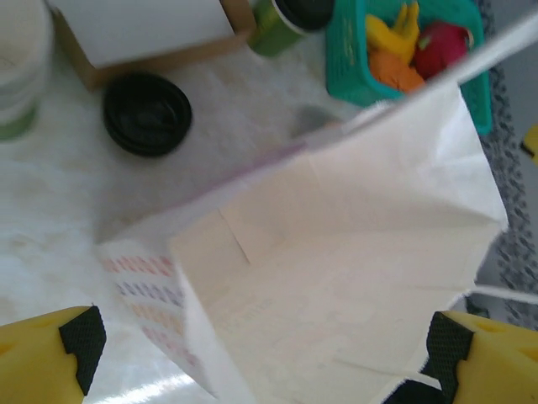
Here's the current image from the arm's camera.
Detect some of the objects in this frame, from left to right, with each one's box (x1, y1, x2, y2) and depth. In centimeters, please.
1. white paper cup: [0, 0, 53, 139]; 19.0 cm
2. cardboard box: [53, 0, 256, 90]; 41.7 cm
3. black plastic lid: [103, 73, 193, 157]; 35.8 cm
4. green cup: [248, 0, 335, 57]; 38.4 cm
5. teal plastic basket: [326, 0, 493, 135]; 47.7 cm
6. yellow banana: [366, 2, 419, 64]; 54.5 cm

